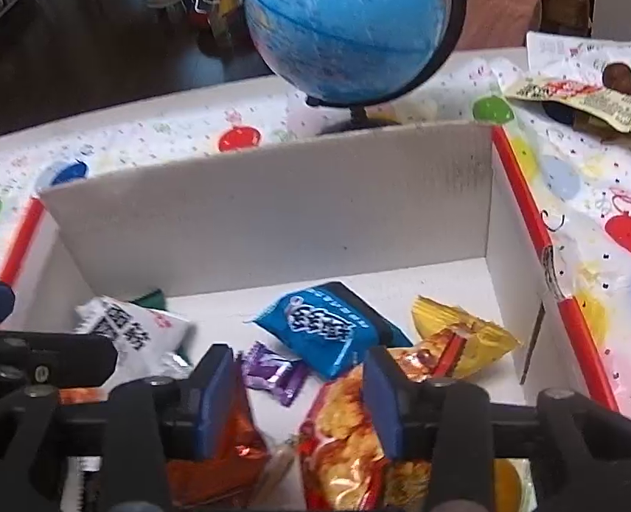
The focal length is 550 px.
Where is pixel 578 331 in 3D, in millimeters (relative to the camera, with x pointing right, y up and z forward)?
(103, -30, 198)

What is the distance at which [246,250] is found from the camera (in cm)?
34.9

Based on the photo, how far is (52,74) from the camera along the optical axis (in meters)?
2.491

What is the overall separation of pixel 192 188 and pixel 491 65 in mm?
353

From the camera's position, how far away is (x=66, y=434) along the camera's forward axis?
0.083 meters

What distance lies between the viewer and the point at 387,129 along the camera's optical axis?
0.960 feet

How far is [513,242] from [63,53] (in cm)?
304.7

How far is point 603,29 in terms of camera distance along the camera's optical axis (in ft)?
3.186

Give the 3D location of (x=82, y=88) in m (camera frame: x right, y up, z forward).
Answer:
(-1.080, 0.774, 2.311)

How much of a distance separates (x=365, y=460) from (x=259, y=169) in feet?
0.565

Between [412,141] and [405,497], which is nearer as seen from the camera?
[405,497]

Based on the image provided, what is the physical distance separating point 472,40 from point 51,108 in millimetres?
2110

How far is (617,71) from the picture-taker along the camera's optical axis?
0.460m

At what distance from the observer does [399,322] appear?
337 mm

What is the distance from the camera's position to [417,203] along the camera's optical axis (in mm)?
327

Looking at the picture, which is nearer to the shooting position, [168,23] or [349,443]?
[349,443]

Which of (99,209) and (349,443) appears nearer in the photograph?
(349,443)

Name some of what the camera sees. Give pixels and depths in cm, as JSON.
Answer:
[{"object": "white box", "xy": [267, 208], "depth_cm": 32.6}, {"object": "globe", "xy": [349, 12], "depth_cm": 29.8}]
